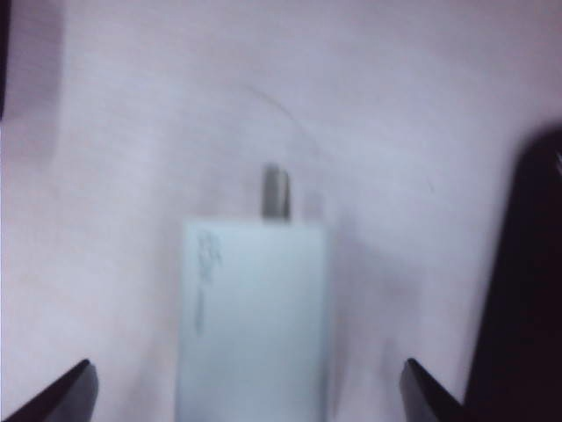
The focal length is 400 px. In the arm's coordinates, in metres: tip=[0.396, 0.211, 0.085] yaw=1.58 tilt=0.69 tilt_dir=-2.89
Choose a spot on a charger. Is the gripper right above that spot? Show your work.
Charger: at (255, 317)
Spot straight below the gripper: (259, 355)
Gap right in the picture ≈ -0.001 m
Gap up in the picture ≈ 0.009 m
Picture right, in the arm's axes = (cos(yaw), sin(yaw)) = (cos(1.58), sin(1.58)) = (-0.009, 1.000)
Picture up, in the arm's axes = (-sin(yaw), cos(yaw)) = (-1.000, -0.009)
Move = gap right × picture right + gap up × picture up = -0.001 × (-0.009, 1.000) + 0.009 × (-1.000, -0.009) = (-0.009, -0.001) m
Target = tip + move = (0.396, 0.211) + (-0.009, -0.001) = (0.387, 0.210) m
Distance to move = √((-0.009)² + (-0.001)²) = 0.009 m
Lined up (within 0.02 m)? 0.009 < 0.02, so yes
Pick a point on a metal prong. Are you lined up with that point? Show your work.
Metal prong: at (277, 192)
Spot straight below the gripper: (259, 355)
Gap right in the picture ≈ -0.004 m
Gap up in the picture ≈ 0.048 m
Picture right, in the arm's axes = (cos(yaw), sin(yaw)) = (cos(1.58), sin(1.58)) = (-0.009, 1.000)
Picture up, in the arm's axes = (-sin(yaw), cos(yaw)) = (-1.000, -0.009)
Move = gap right × picture right + gap up × picture up = -0.004 × (-0.009, 1.000) + 0.048 × (-1.000, -0.009) = (-0.048, -0.004) m
Target = tip + move = (0.396, 0.211) + (-0.048, -0.004) = (0.348, 0.207) m
Distance to move = √((-0.048)² + (-0.004)²) = 0.048 m
Lined up (within 0.02 m)? 0.048 ≥ 0.02, so no
